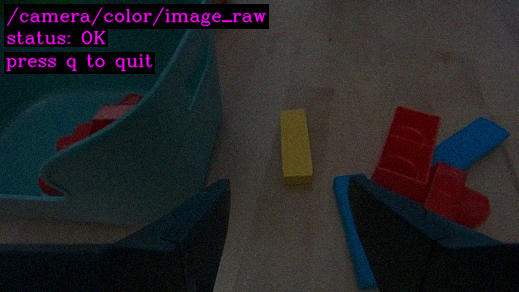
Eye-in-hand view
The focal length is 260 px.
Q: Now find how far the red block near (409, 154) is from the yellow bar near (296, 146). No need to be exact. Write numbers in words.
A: eight centimetres
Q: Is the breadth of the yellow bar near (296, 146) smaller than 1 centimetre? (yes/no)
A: no
